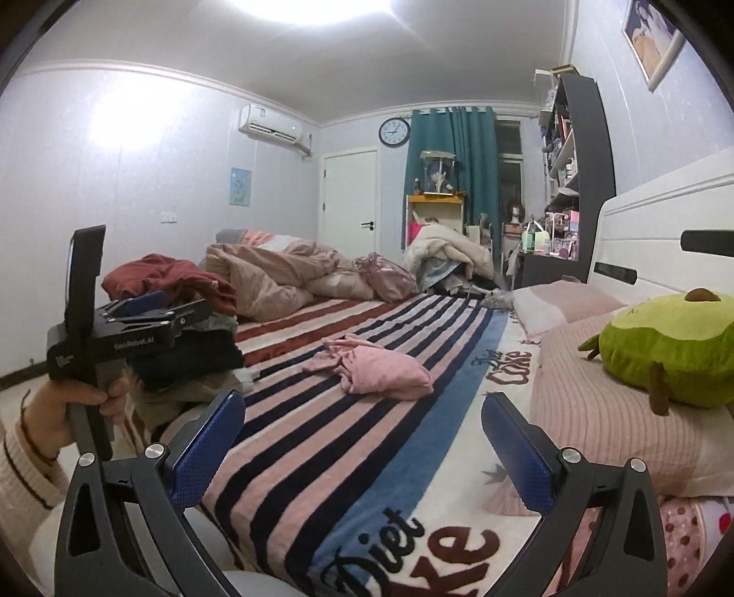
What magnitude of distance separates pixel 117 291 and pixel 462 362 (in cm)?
77.8

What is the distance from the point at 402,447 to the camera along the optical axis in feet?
1.273

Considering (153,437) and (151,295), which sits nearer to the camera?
(151,295)

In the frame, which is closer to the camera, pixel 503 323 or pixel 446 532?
pixel 446 532

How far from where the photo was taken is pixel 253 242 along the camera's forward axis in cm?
140.1

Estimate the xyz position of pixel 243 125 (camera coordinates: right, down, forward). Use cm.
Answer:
(-125.1, -200.3, 236.5)

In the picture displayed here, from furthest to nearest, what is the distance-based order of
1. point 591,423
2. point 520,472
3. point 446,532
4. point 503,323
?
point 503,323 > point 591,423 > point 446,532 > point 520,472

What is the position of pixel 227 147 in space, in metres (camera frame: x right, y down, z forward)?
(-1.381, -1.714, 2.350)

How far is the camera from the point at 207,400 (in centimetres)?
43.9

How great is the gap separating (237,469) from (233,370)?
0.236m

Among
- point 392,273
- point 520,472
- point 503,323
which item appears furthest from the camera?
point 392,273

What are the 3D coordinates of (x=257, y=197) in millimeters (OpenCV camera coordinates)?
(-1157, -1289, 2859)

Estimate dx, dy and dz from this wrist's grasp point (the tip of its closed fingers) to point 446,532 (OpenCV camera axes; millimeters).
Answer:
(94, 208, 103)

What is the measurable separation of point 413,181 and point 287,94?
189.4 cm

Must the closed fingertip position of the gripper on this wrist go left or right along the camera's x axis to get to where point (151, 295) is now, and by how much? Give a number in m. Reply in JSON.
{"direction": "left", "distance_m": 0.247}

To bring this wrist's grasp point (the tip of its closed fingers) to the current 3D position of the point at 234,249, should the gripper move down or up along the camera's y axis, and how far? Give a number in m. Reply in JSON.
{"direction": "up", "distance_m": 0.259}

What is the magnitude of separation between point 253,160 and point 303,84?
1081mm

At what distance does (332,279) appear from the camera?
1340 millimetres

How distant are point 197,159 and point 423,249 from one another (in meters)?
2.260

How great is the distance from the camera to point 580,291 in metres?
0.918

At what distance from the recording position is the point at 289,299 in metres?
1.062

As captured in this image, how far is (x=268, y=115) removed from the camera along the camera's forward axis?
254.4 centimetres

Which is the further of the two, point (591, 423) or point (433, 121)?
point (433, 121)

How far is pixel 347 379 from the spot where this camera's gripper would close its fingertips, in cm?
43.7

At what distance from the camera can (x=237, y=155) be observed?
249.5 centimetres

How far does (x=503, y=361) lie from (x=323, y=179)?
3712mm

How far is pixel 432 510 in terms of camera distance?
268 millimetres
